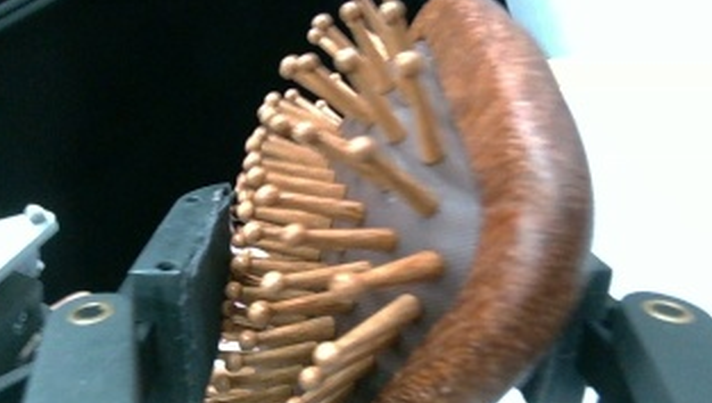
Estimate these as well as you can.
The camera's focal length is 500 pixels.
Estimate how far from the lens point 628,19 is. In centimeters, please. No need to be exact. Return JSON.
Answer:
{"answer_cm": 140}
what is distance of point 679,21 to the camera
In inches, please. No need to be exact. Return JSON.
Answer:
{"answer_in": 52}
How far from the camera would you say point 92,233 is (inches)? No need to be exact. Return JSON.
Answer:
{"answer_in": 46}
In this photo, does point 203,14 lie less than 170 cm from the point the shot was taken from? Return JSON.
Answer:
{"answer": true}
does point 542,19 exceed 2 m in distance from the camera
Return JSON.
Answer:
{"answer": false}
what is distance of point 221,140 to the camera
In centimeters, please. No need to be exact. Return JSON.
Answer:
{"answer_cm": 134}
